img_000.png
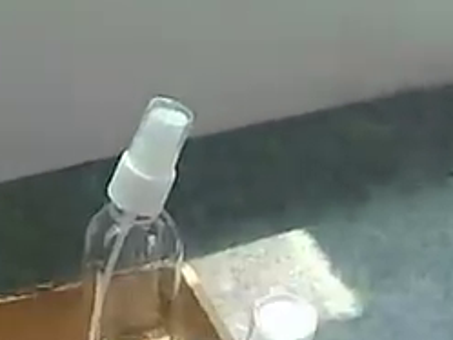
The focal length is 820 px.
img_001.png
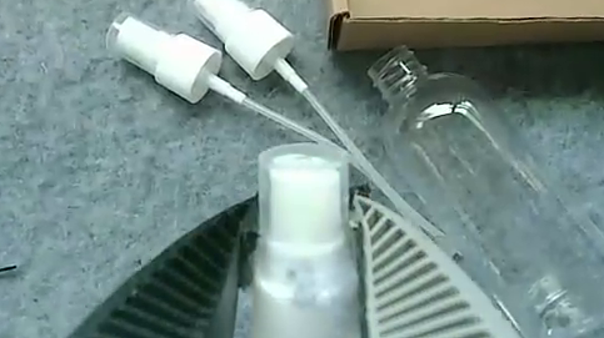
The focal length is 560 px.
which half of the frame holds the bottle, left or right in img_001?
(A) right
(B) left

A

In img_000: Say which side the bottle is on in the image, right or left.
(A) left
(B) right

A

